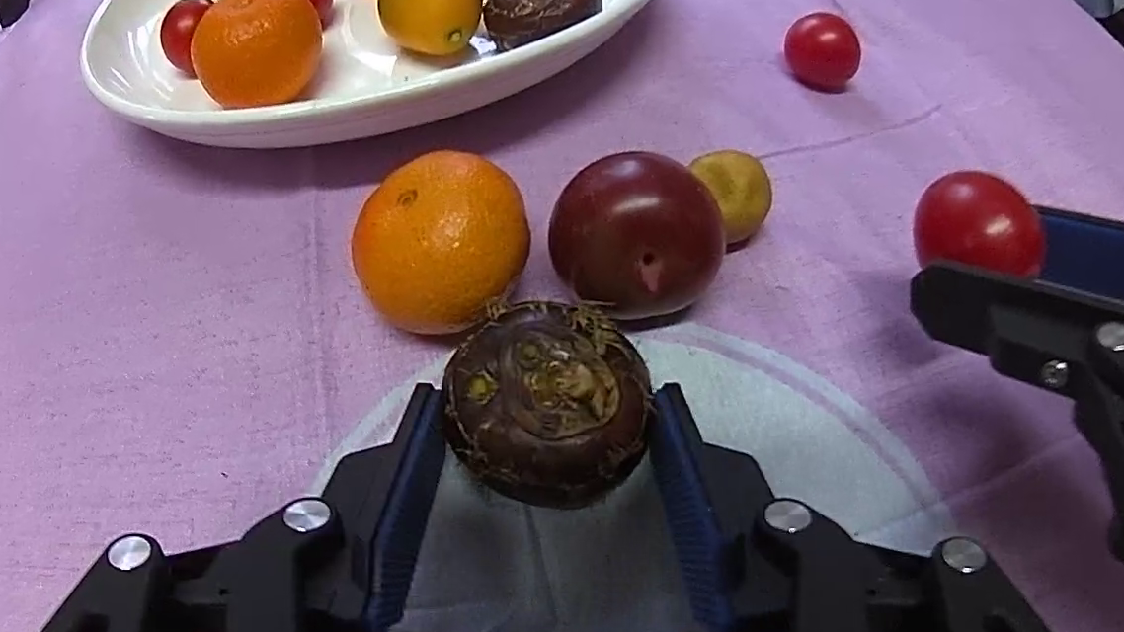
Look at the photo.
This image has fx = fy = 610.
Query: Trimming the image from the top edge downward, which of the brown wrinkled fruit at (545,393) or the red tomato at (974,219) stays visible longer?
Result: The brown wrinkled fruit.
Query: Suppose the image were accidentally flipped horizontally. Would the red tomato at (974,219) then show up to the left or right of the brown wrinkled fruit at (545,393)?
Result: Left.
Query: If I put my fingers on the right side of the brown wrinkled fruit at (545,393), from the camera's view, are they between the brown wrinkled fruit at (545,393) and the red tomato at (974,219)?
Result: Yes.
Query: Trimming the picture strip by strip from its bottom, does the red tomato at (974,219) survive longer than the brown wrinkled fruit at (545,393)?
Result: Yes.
